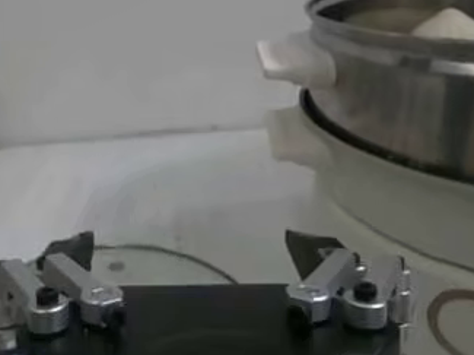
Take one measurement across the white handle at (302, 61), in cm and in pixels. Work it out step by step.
True size ≈ 4.4 cm
Endpoints: (262, 69), (331, 56)
Size in pixels = √((331 − 262)² + (69 − 56)²) = 70 px
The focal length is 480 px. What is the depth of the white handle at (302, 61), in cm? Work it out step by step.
Distance = focal length × true size ÷ size in pixels = 480 × 4.4 ÷ 70 = 30.2 cm
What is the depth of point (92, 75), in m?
0.686
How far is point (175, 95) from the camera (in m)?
0.694
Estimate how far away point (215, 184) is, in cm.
56.3
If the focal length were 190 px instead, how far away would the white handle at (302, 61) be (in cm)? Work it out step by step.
Distance = focal length × true size ÷ size in pixels = 190 × 4.4 ÷ 70 = 11.9 cm
